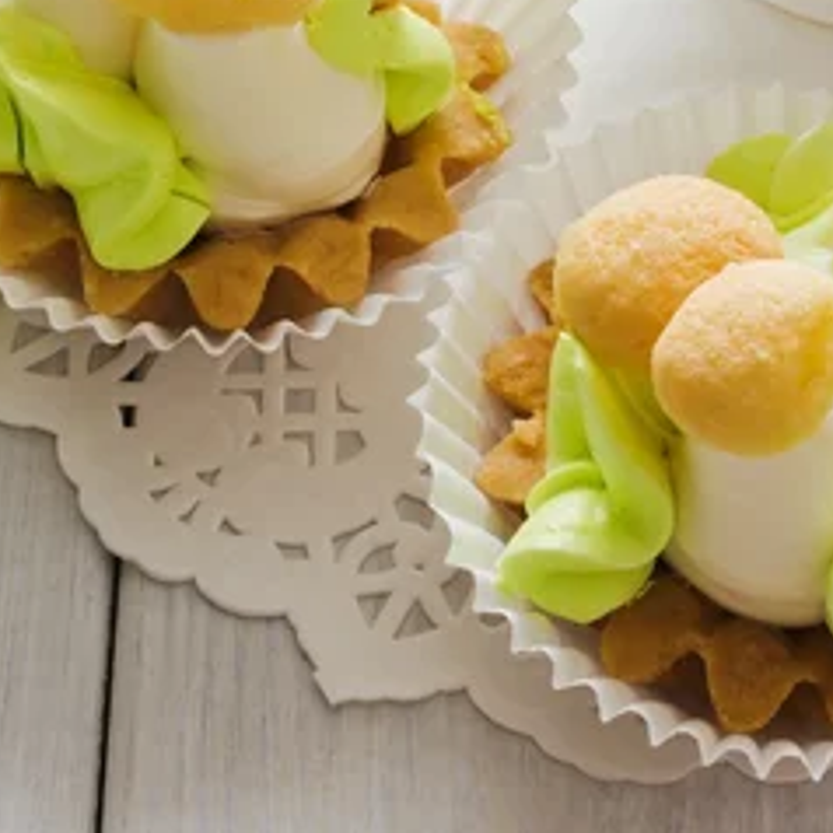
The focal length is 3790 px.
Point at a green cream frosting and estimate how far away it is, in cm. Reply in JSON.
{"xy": [61, 138], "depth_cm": 38.9}
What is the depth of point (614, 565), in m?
0.370
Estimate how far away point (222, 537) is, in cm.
40.2
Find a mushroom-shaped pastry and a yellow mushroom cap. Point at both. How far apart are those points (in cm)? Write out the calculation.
Mushroom-shaped pastry: at (764, 439), depth: about 35.7 cm
Yellow mushroom cap: at (652, 260), depth: about 36.8 cm
Gap in the image plane: about 1.9 cm
Depth gap = 36.8 - 35.7 = 1.1 cm
Total distance = sqrt(gap in the image plane^2 + depth gap^2) = sqrt(1.9^2 + 1.1^2) = 2.2 cm
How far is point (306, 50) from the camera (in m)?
0.391
